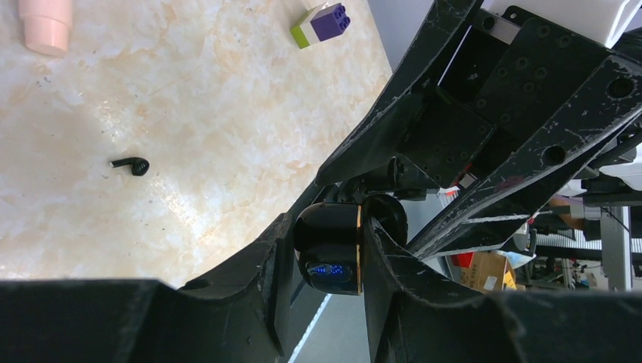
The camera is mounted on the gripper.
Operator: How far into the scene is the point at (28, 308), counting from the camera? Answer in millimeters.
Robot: 32 mm
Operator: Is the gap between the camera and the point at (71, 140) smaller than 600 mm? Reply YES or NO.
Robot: YES
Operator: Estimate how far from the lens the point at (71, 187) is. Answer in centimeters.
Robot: 27.4 cm
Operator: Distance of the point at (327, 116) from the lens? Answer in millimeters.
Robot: 544 mm
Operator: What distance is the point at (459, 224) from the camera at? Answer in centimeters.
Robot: 14.9 cm
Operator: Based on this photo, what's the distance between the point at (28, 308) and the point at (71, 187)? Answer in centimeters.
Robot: 30.6 cm
